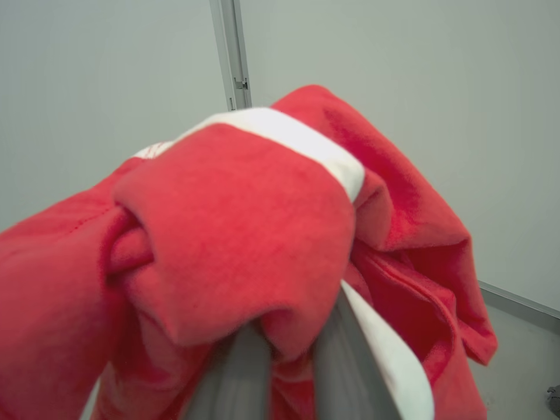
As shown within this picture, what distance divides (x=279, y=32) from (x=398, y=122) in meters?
0.398

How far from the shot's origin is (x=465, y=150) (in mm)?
587

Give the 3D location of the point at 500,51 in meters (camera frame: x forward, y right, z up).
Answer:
(0.482, 0.386, 0.279)

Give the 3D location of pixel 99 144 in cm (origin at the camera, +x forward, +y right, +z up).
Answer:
(72.0, -46.0, 16.6)

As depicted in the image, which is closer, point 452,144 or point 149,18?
point 452,144

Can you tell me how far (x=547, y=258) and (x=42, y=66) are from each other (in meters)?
1.132

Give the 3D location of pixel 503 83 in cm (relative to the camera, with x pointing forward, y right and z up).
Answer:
(50.0, 40.3, 22.8)

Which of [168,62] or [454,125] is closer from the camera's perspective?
[454,125]

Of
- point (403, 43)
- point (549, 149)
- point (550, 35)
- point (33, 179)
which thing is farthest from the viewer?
point (33, 179)

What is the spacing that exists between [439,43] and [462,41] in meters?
0.040

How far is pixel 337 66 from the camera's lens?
69.1 centimetres

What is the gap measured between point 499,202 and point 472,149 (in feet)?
0.419

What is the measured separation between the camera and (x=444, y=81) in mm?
560

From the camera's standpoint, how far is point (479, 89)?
52.8 centimetres

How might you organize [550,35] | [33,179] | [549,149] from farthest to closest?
[33,179] → [549,149] → [550,35]

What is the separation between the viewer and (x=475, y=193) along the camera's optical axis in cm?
61.0

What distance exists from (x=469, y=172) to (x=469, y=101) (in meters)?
0.145

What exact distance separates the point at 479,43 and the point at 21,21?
882mm

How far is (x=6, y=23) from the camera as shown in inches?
20.76

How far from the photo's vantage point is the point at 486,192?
594 millimetres

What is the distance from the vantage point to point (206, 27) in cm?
72.7

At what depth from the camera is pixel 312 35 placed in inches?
27.36

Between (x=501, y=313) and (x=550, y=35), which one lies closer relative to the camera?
(x=550, y=35)
